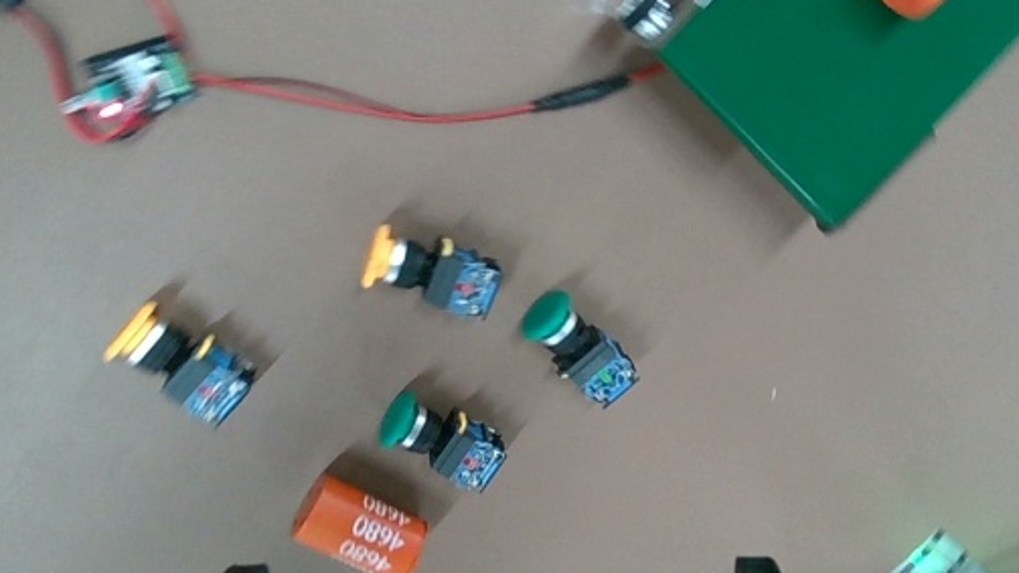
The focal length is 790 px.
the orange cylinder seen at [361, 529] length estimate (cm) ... 8.6
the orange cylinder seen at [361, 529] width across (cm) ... 4.6
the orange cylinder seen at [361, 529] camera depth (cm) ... 50.2
